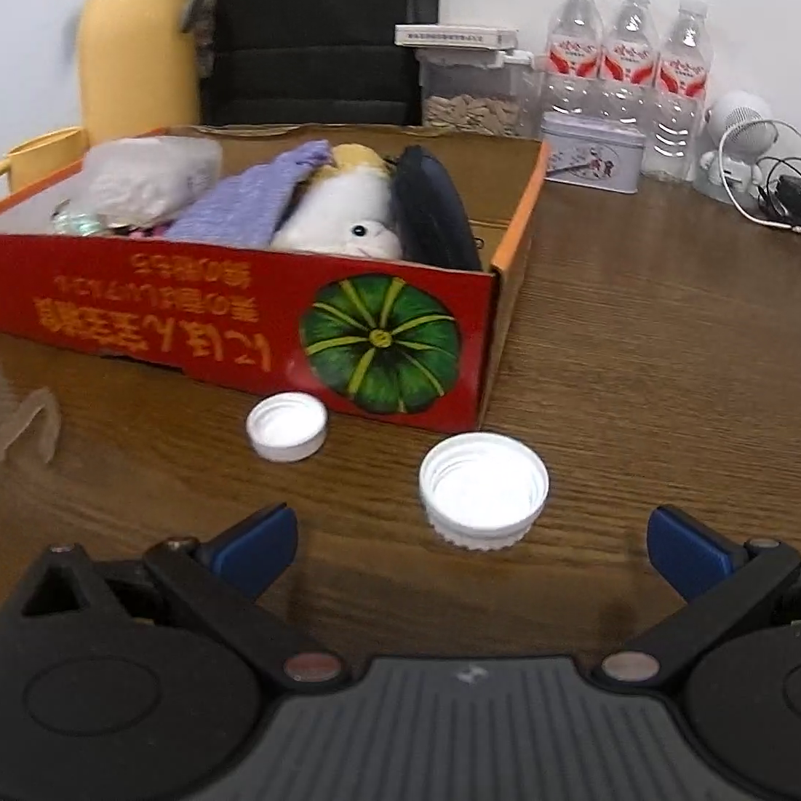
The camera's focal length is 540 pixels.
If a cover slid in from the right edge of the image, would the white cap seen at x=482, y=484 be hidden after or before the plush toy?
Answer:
before
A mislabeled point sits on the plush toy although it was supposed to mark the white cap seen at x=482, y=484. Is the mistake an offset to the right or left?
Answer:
left
